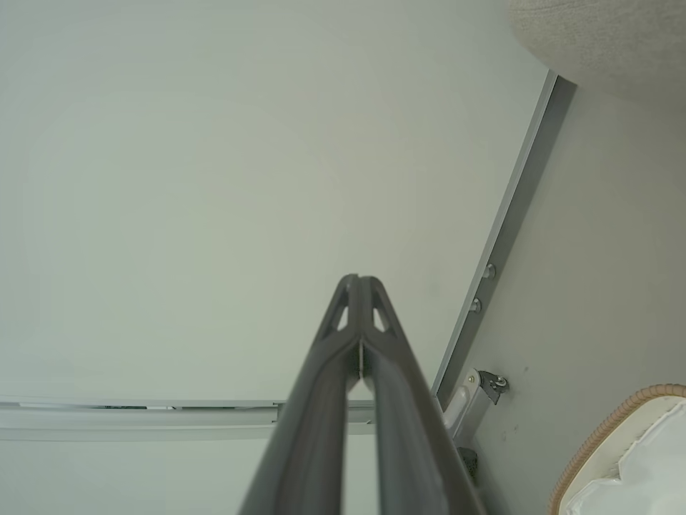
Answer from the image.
Prompt: What depth would a depth sensor at the camera report for the surface at (237, 43)?
[a] 29 centimeters
[b] 95 centimeters
[c] 172 centimeters
[d] 52 centimeters
Response: d

Prompt: Let me know the depth of the surface at (269, 208).
[a] 16 centimeters
[b] 65 centimeters
[c] 130 centimeters
[d] 33 centimeters
Response: b

Prompt: Looking from the camera, how much further away is the surface at (491, 268) than the surface at (481, 21)?
[a] 16 centimeters
[b] 30 centimeters
Response: b

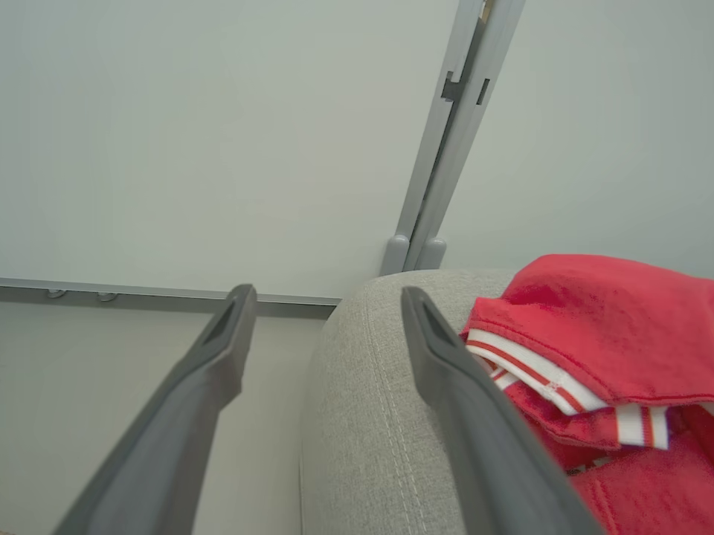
Prompt: What depth would a depth sensor at the camera report for the surface at (236, 327)?
[a] 9 centimeters
[b] 5 centimeters
[c] 15 centimeters
[d] 27 centimeters
Response: a

Prompt: Let me know the depth of the surface at (137, 24).
[a] 26 centimeters
[b] 42 centimeters
Response: b

Prompt: Looking from the camera, how much further away is the surface at (653, 208) than the surface at (117, 76)?
[a] 15 centimeters
[b] 26 centimeters
Response: b

